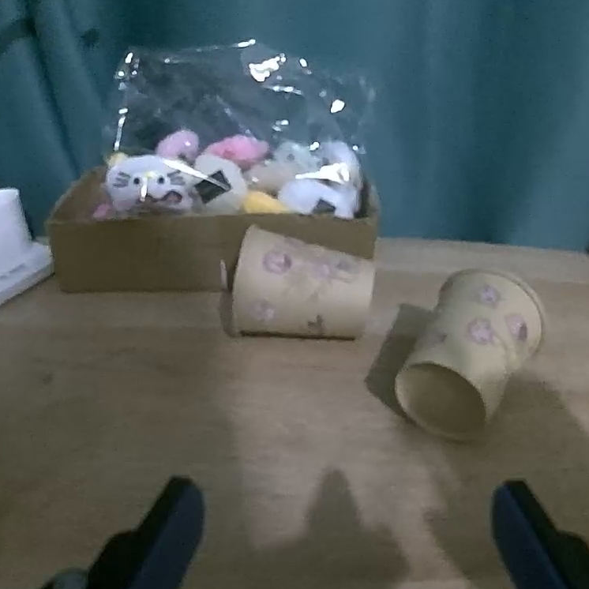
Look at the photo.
Hey, how wide's the tan paper cup located at (290, 286) (mm)? Just the number. 58
Give me the longest visible dimension of the tan paper cup located at (290, 286). (in mm) Just the number. 83
Depth of the tan paper cup located at (290, 286) from the viewer (mm)? Just the number. 284
From this vantage point, how far off is the cardboard box located at (159, 251) (mm)? Just the number. 330
